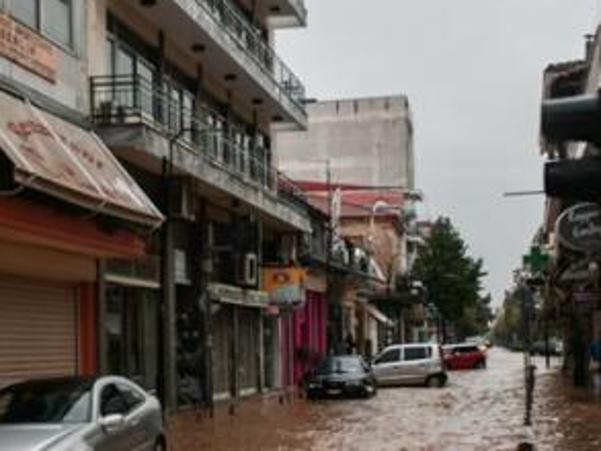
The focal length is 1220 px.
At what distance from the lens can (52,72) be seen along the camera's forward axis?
21989 millimetres

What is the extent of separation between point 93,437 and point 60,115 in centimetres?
973

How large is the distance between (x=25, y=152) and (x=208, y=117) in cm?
1583

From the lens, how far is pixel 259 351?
39.4 metres

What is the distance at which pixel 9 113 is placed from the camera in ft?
60.9

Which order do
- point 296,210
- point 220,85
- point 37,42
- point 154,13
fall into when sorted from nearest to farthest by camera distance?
point 37,42 → point 154,13 → point 220,85 → point 296,210

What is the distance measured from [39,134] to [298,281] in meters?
19.9

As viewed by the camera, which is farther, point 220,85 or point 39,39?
point 220,85

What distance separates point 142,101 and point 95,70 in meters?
2.51

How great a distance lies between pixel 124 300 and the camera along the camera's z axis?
2739 cm

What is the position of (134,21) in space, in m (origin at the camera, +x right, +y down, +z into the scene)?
(-3.66, -4.47, 27.26)

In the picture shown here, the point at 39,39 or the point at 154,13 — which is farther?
the point at 154,13

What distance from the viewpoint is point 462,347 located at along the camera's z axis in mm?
64272

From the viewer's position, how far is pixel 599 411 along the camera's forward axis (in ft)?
90.0

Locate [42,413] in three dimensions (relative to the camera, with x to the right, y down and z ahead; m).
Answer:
(-2.97, 2.16, 13.95)

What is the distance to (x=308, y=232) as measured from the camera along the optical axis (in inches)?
1771

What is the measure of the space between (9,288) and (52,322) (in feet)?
7.14

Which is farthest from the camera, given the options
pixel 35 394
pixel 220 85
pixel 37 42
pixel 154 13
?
pixel 220 85

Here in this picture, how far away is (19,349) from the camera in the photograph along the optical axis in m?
21.0

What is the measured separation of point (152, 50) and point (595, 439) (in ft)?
46.7

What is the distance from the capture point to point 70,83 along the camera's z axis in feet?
75.2

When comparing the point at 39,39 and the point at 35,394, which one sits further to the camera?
the point at 39,39

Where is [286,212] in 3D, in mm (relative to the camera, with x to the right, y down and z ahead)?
(-459, -410, 38947)
